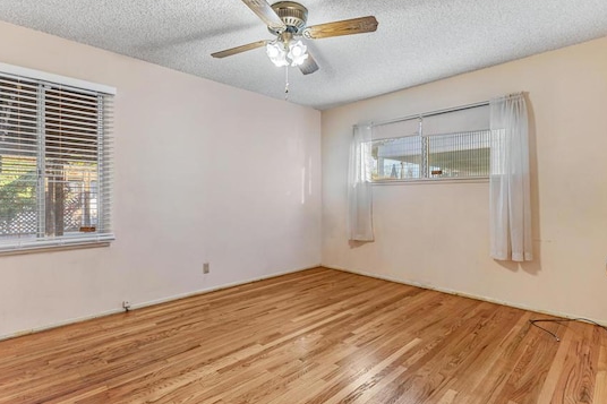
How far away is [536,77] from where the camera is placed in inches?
124

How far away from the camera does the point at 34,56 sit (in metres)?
2.48

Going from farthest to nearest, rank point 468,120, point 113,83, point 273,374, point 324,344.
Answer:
point 468,120 > point 113,83 > point 324,344 > point 273,374

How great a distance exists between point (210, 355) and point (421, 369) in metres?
1.42

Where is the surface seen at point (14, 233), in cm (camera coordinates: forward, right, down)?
(241, -232, 25)

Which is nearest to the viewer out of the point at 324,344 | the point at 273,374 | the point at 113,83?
the point at 273,374

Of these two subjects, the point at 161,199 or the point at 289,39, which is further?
the point at 161,199

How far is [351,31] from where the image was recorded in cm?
203

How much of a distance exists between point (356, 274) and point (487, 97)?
2703mm

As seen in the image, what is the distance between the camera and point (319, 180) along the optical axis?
16.7ft

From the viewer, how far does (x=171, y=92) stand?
3324 mm

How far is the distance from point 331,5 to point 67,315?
3.31 meters

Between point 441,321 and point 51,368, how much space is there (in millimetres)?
2989

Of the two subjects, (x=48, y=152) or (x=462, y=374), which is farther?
(x=48, y=152)

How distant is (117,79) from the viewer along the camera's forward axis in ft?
9.66

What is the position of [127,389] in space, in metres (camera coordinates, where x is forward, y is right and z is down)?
(1.80, -1.02, 1.09)

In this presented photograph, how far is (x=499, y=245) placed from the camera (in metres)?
3.30

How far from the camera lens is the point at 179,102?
11.1ft

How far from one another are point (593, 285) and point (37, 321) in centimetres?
473

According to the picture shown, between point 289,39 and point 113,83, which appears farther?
point 113,83

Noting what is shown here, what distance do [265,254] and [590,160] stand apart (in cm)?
348

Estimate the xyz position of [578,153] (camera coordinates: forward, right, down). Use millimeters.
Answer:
(2962, 2421, -433)

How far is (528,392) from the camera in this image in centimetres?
191
